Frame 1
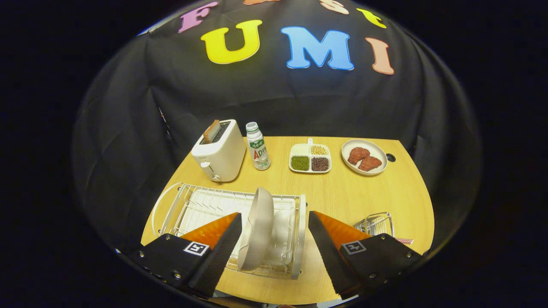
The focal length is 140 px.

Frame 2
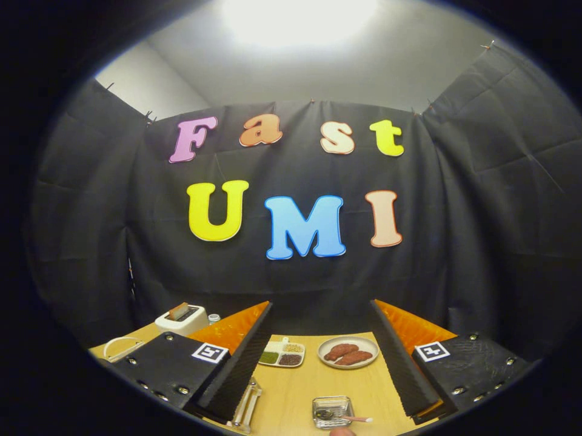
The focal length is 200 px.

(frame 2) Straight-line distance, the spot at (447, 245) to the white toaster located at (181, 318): 1189 mm.
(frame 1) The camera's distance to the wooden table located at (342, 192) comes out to 407 mm.
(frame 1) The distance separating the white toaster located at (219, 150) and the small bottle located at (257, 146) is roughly 119 mm.
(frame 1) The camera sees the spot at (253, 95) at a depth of 614 mm.
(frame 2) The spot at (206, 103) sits 1477 mm from the camera.
